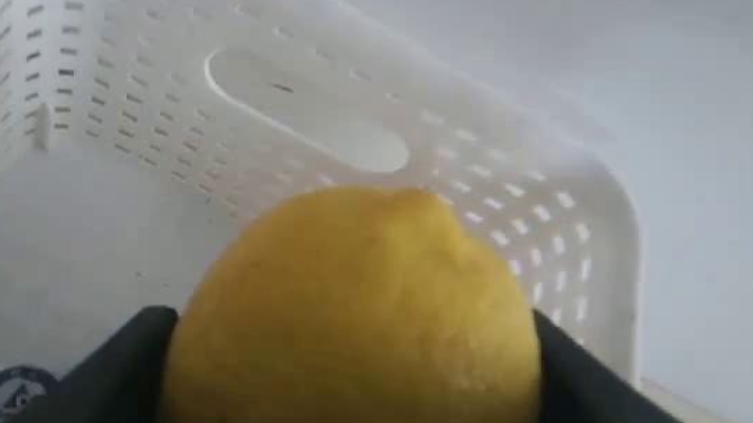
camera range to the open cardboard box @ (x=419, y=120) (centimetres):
No open cardboard box visible.
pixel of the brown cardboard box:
Can't see any brown cardboard box.
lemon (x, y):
(x=352, y=362)
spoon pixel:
Spoon not found.
